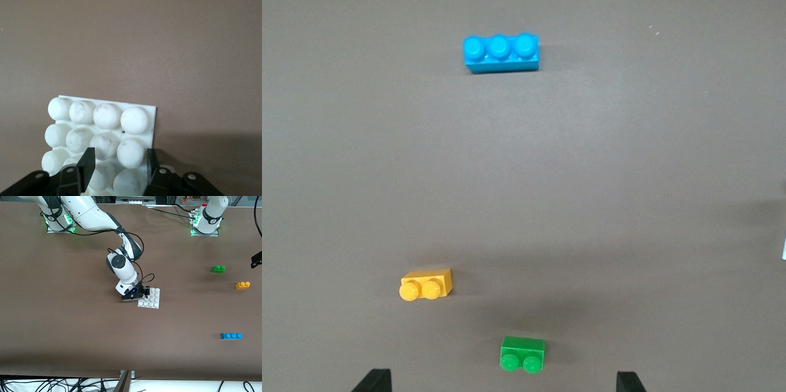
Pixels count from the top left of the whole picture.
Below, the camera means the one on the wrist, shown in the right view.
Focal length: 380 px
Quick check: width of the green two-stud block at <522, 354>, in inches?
1.8 in.

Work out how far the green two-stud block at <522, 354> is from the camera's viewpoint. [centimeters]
54.1 cm.

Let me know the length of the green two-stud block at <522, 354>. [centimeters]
6.3 cm.

